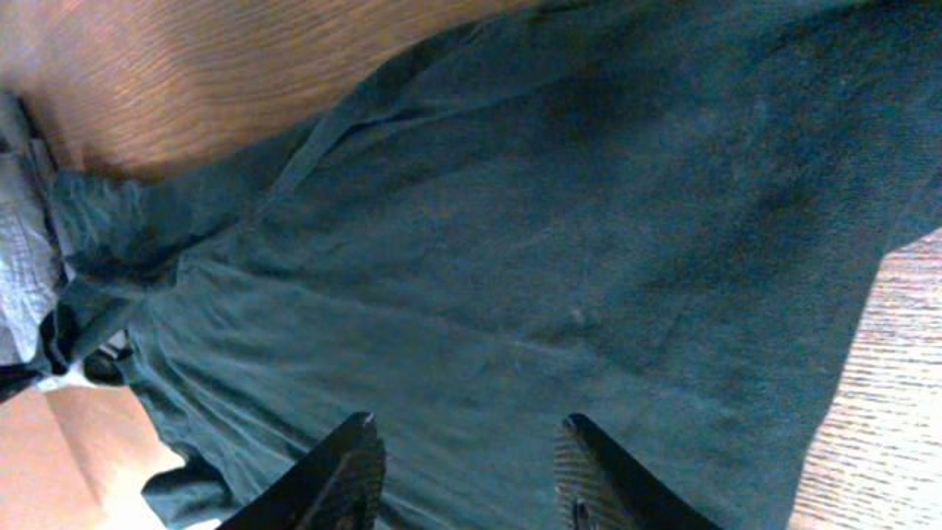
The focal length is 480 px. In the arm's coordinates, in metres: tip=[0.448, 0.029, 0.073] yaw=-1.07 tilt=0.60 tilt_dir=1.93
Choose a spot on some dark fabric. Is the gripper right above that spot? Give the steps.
Dark fabric: at (580, 221)
Spot straight below the gripper: (603, 300)
Error right in the picture ≈ -0.011 m
Error up in the picture ≈ 0.025 m
Picture right, in the arm's axes = (cos(yaw), sin(yaw)) = (cos(-1.07), sin(-1.07)) = (0.480, -0.877)
Picture up, in the arm's axes = (-sin(yaw), cos(yaw)) = (0.877, 0.480)
Move = error right · picture right + error up · picture up = -0.011 · (0.480, -0.877) + 0.025 · (0.877, 0.480) = (0.017, 0.022) m
Goal = tip + move = (0.448, 0.029) + (0.017, 0.022) = (0.465, 0.051) m
Distance to move = √(0.017² + 0.022²) = 0.028 m
Lined up (within 0.02 m)? 0.028 ≥ 0.02, so no
